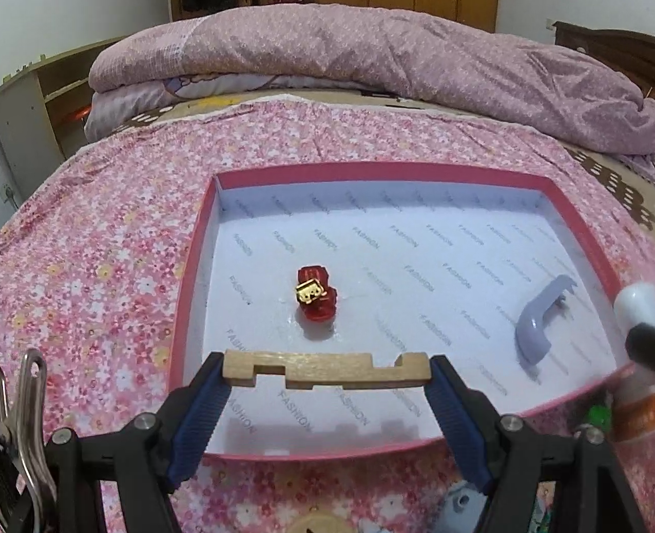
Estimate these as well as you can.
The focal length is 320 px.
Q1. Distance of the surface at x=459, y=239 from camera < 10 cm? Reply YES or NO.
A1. NO

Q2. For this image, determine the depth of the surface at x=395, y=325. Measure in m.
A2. 0.167 m

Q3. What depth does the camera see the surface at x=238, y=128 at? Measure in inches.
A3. 13.9 in

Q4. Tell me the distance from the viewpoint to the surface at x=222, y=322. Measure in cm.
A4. 16.5 cm

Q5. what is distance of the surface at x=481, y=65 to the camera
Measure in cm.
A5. 52.4 cm

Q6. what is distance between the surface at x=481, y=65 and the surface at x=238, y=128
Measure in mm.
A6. 549 mm

